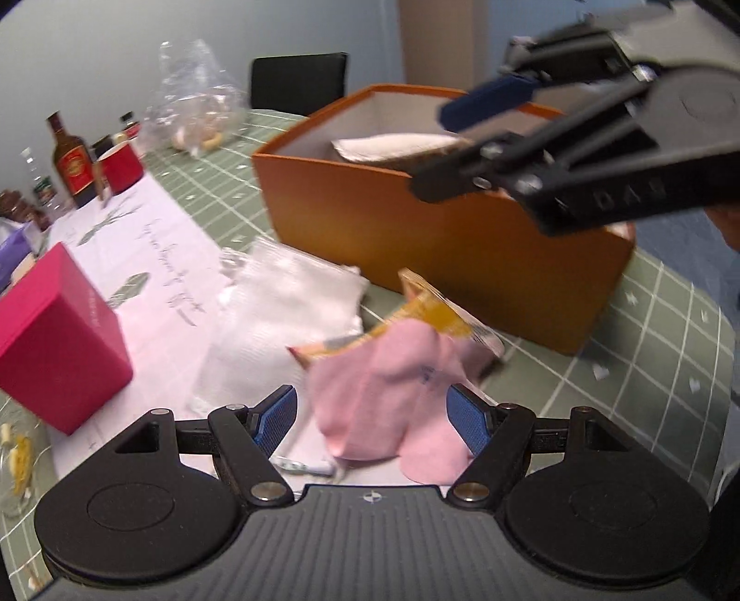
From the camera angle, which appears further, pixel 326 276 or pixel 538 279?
pixel 326 276

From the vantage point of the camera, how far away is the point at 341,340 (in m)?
0.228

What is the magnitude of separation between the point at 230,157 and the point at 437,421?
0.570 metres

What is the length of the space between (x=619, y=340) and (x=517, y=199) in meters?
0.225

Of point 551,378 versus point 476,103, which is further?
point 551,378

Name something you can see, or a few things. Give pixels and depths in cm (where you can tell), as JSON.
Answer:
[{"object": "orange-and-clear wrapper", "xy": [430, 315]}, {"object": "pink soft cloth", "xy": [393, 398], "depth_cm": 19.5}, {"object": "white mesh bag", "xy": [282, 310]}, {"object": "orange box", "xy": [444, 231], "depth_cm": 21.4}]

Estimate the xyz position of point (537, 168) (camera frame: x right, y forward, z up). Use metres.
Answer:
(0.046, 0.083, 0.039)

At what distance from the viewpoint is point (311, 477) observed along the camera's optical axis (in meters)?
0.202

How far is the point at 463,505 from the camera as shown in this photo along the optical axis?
5.5cm

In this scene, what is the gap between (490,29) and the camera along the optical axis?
64.13 inches

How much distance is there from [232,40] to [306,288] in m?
1.009

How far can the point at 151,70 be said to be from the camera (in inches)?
24.80

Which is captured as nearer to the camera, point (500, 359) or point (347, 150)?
point (500, 359)

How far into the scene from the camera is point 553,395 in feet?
0.708

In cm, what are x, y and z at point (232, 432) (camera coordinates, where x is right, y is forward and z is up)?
(-3.7, 8.3, -3.3)

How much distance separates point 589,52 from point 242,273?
9.84 inches

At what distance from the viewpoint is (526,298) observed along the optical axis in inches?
8.42

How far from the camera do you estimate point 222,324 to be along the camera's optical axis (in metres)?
0.229
